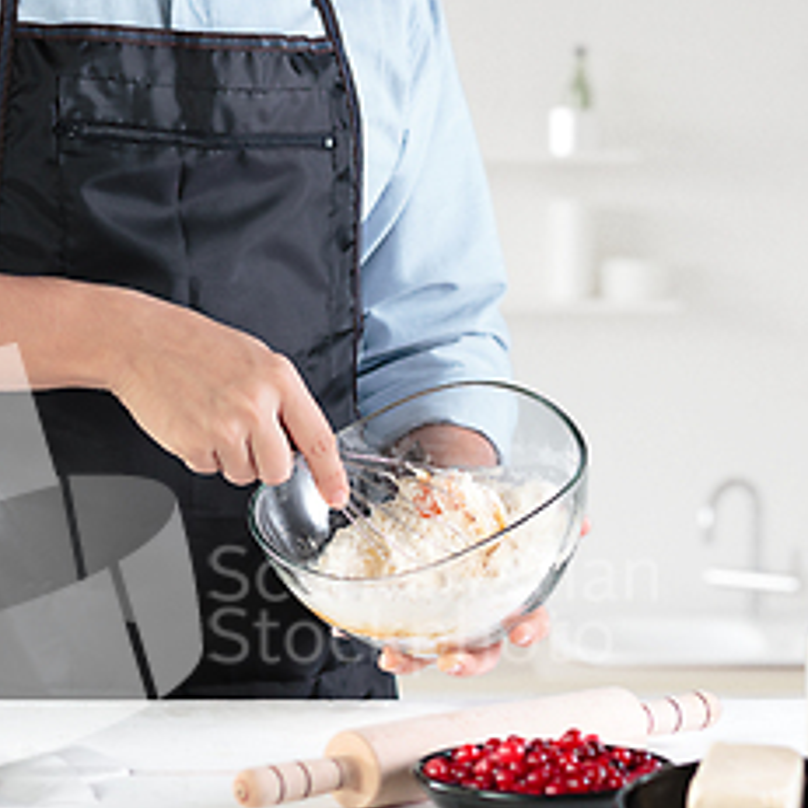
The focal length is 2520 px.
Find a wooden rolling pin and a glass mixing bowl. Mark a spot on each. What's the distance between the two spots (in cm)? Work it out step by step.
Wooden rolling pin: pixel (435, 732), depth: about 184.4 cm
Glass mixing bowl: pixel (435, 519), depth: about 185.1 cm
Gap across the image: about 15.6 cm
Depth gap = 185.1 - 184.4 = 0.7 cm
Distance = sqrt(gap across the image^2 + depth gap^2) = sqrt(15.6^2 + 0.7^2) = 15.6 cm
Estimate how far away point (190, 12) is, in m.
2.152
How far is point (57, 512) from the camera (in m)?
2.192
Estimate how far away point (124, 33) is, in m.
2.130
